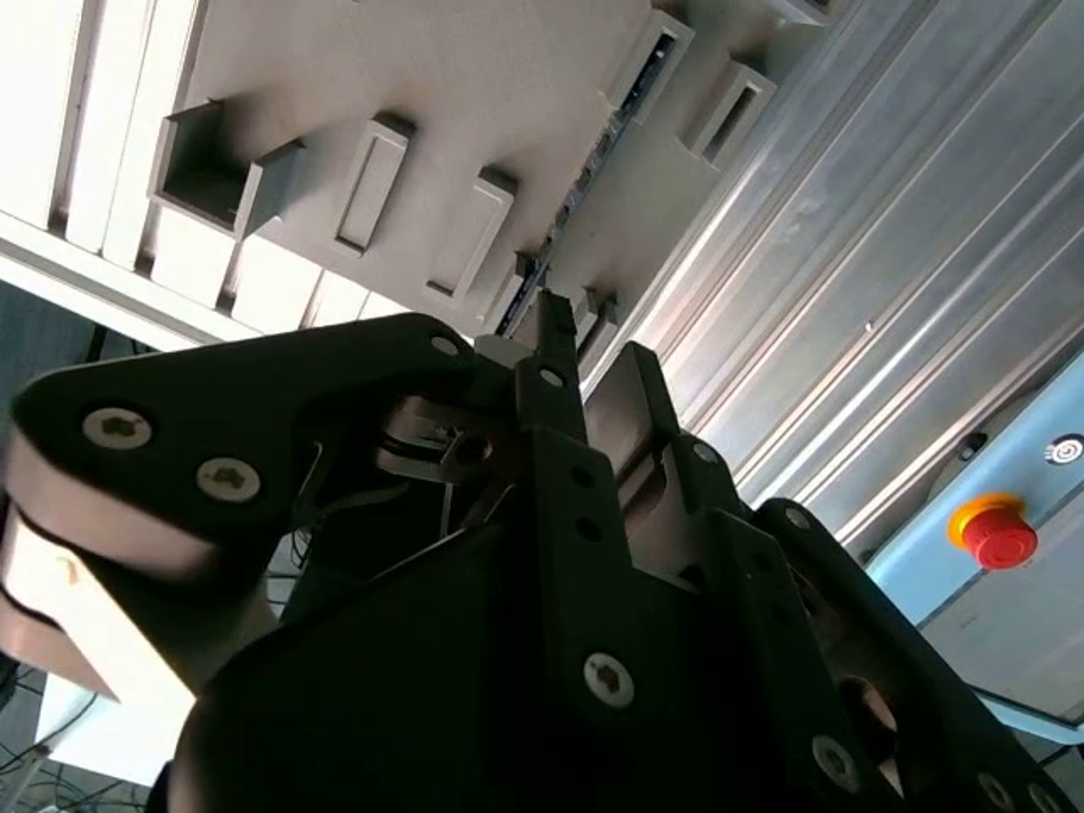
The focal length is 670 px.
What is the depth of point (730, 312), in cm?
31.9
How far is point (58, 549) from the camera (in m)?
0.069
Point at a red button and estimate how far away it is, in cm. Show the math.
Position in the image: (1000, 537)
Endpoints: (977, 561), (1020, 517)
Span in the image = √((1020 − 977)² + (561 − 517)²) = 62 px
Real span ≈ 2.8 cm
Depth = focal length × real span / span in the image = 670 × 2.8 / 62 = 30.3 cm
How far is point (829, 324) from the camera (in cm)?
32.1
